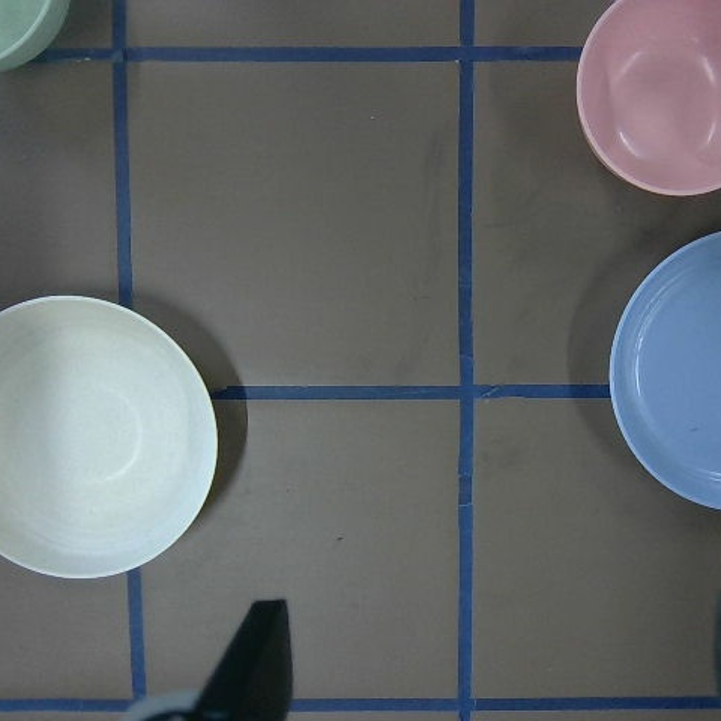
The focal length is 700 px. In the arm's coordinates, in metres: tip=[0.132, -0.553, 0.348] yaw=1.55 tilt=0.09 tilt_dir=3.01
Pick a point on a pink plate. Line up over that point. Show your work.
Pink plate: pixel (681, 78)
Going straight down, the gripper lands at: (459, 429)
Offset right in the picture ≈ 0.160 m
Offset up in the picture ≈ 0.245 m
Picture right, in the arm's axes = (cos(yaw), sin(yaw)) = (cos(1.55), sin(1.55)) = (0.021, 1.000)
Picture up, in the arm's axes = (-sin(yaw), cos(yaw)) = (-1.000, 0.021)
Move = offset right * picture right + offset up * picture up = 0.160 * (0.021, 1.000) + 0.245 * (-1.000, 0.021) = (-0.242, 0.165) m
Goal = tip + move = (0.132, -0.553) + (-0.242, 0.165) = (-0.110, -0.388) m
Distance to move = sqrt((-0.242)^2 + 0.165^2) = 0.293 m
Lined up already (within 0.02 m)? 0.293 >= 0.02, so no
